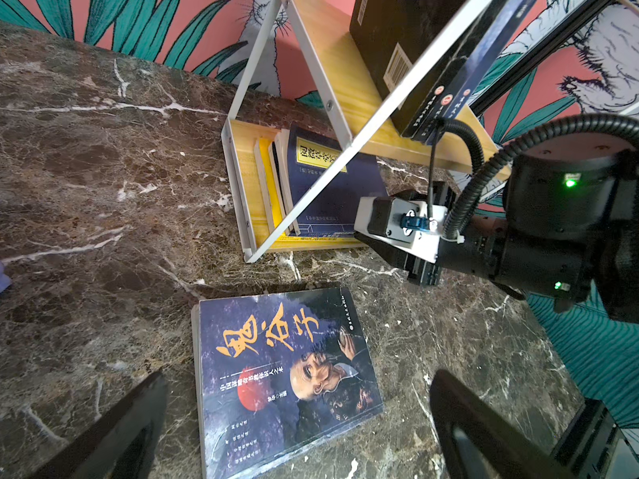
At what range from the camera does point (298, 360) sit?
0.985ft

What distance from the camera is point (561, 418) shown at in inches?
22.17

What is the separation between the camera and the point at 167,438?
22.3cm

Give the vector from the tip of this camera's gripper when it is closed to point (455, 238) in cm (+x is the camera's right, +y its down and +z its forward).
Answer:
(12.6, -5.0, 15.2)

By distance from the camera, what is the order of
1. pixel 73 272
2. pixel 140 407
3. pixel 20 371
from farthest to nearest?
pixel 73 272 > pixel 20 371 > pixel 140 407

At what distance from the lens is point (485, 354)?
1.721 feet

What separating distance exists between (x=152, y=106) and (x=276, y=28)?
242 millimetres

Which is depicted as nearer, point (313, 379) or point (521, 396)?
point (313, 379)

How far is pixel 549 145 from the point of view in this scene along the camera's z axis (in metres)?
0.199

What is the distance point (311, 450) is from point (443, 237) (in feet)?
0.794

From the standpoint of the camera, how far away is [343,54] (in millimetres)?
250

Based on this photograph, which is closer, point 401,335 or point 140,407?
point 140,407

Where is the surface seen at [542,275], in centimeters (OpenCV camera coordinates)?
(17.9, 2.7, 23.6)

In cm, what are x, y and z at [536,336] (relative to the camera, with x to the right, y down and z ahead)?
(48.3, 20.2, 65.7)

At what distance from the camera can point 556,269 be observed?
23.0 cm

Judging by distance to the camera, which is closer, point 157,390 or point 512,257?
point 157,390

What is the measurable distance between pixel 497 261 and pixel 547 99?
709 millimetres

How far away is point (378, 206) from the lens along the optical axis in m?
0.231

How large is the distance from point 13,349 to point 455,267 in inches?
15.09

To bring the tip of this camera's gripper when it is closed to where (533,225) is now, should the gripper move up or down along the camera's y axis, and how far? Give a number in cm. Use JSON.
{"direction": "up", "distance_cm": 5.8}

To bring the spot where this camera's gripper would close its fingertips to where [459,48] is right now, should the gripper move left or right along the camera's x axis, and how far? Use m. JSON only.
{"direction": "right", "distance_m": 0.096}

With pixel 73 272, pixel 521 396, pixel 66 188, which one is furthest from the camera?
pixel 521 396

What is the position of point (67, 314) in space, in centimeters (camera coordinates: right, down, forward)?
(-22.0, 6.1, 21.8)

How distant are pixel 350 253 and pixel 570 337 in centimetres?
64.6

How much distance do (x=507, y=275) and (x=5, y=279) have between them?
1.383ft

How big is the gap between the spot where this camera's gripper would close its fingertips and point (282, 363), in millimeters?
209

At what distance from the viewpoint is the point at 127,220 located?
0.277m
